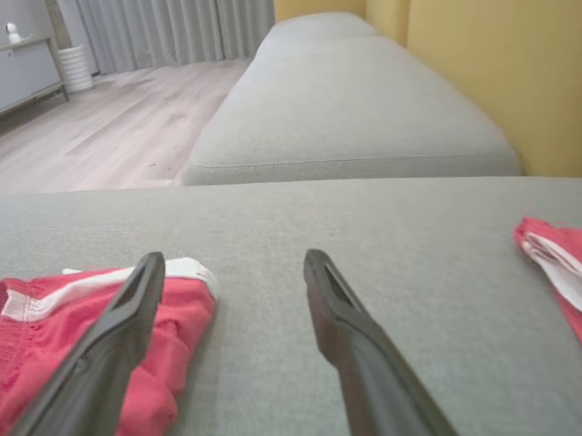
1. I wonder if pixel (9, 222) is further away from the camera than pixel (270, 342).
1) No
2) Yes
2)
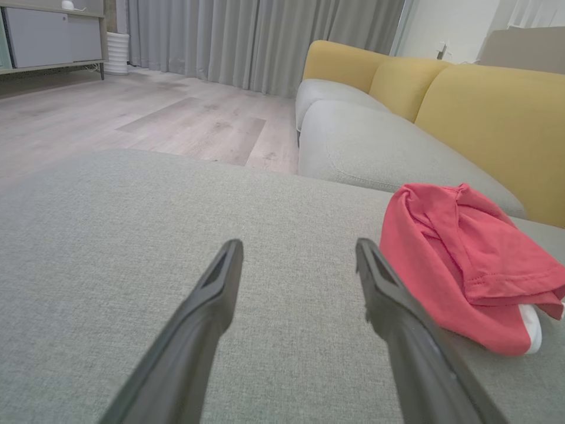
2. I wonder if pixel (471, 207) is further away from the camera than pixel (249, 393).
1) No
2) Yes
2)
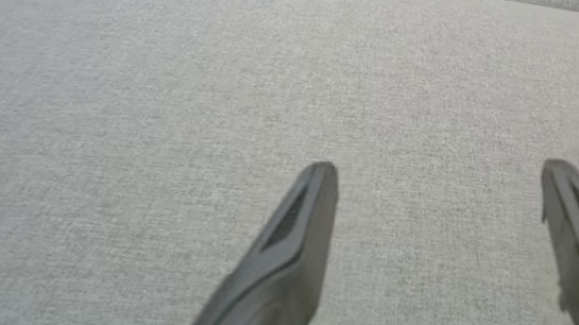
3. I wonder if pixel (361, 110) is further away from the camera than pixel (90, 315).
1) Yes
2) No
1)
